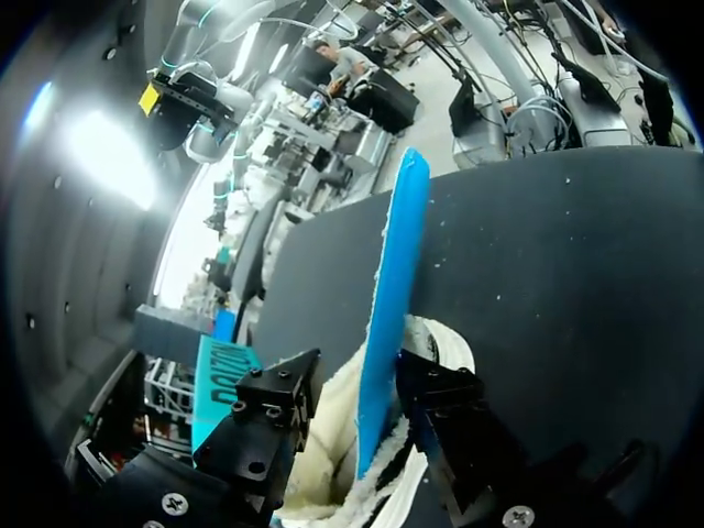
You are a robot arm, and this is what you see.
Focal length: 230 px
| the shoe located at (446, 344) ↔ the spot at pixel (189, 165) distance | 584.1 centimetres. |
| depth reading for the shoe located at (446, 344) | 13.7 centimetres. |
| camera-nearest of the spot at pixel (202, 194) and the spot at pixel (480, 310) | The spot at pixel (480, 310). |
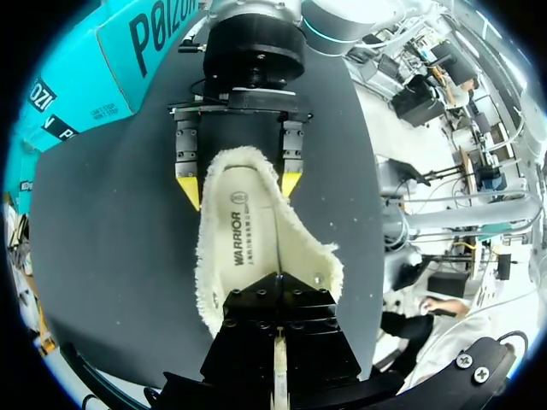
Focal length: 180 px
| the pale fabric insole located at (244, 240) ↔ the spot at pixel (297, 195) distance | 8.7 centimetres. |
| depth reading for the pale fabric insole located at (244, 240) | 17.0 centimetres. |
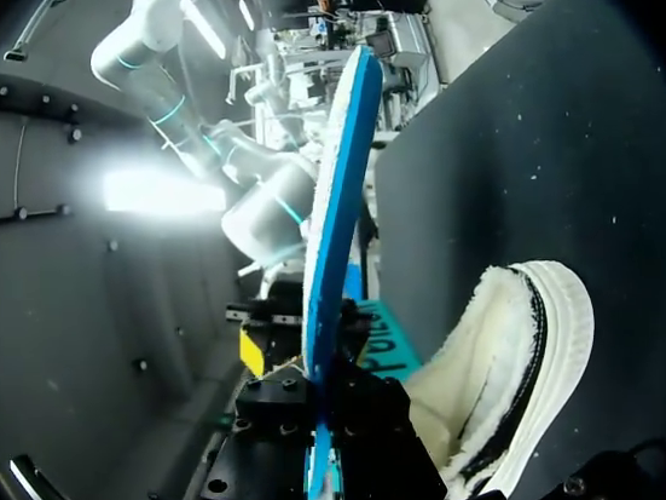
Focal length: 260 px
| the spot at pixel (314, 49) ↔ the spot at pixel (429, 203) distance | 203.1 centimetres. |
| depth reading for the spot at pixel (399, 430) | 6.3 centimetres. |
